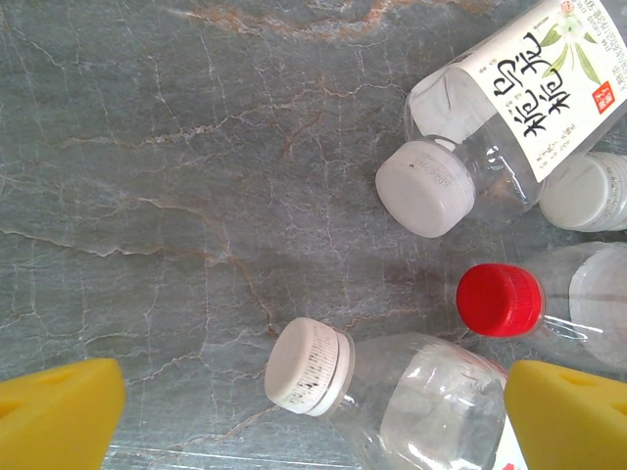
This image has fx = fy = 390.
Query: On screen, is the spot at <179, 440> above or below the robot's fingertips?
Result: below
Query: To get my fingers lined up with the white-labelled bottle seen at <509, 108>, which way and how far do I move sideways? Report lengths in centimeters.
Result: 7.8 cm to the right
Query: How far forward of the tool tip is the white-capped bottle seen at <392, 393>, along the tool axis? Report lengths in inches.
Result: around 1.1 in
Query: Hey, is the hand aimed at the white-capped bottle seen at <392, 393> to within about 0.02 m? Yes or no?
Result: no
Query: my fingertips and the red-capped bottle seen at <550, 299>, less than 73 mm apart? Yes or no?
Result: no
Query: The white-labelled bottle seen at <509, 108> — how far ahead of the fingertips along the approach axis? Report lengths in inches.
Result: around 3.6 in
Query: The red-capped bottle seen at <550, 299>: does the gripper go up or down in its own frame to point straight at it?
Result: down
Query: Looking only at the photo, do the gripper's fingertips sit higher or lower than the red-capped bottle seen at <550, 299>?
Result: lower
